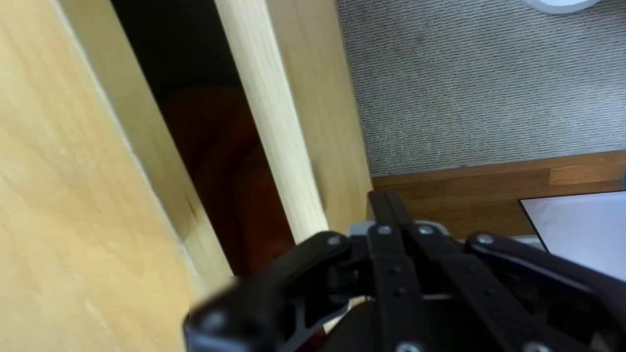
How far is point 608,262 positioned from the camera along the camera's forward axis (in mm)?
718

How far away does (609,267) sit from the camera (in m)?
0.709

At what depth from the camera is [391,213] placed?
0.143 meters

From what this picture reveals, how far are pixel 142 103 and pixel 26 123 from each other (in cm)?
4.0

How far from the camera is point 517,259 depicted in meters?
0.109

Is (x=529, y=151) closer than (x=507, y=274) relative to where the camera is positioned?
No

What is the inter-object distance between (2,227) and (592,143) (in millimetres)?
987

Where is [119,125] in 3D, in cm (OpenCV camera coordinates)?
(-7.0, -1.8, 12.8)

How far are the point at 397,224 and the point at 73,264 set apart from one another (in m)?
0.146

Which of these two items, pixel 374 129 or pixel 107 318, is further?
pixel 374 129

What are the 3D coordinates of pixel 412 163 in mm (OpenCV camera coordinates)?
(240, -33, 883)

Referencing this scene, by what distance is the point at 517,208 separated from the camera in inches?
35.27

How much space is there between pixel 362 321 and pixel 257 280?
0.102 ft

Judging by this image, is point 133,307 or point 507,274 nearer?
point 507,274

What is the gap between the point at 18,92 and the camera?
0.125m

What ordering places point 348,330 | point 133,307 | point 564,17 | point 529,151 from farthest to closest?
point 529,151
point 564,17
point 133,307
point 348,330

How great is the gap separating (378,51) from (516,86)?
300 millimetres

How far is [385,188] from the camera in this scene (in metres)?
0.929

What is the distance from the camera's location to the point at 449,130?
0.827m

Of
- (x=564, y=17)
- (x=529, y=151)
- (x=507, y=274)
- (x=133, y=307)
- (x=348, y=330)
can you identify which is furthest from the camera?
(x=529, y=151)

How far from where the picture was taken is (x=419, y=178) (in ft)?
2.949

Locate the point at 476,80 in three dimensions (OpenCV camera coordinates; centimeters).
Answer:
(34.4, -20.5, 76.6)

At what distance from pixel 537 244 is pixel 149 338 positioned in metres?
0.862
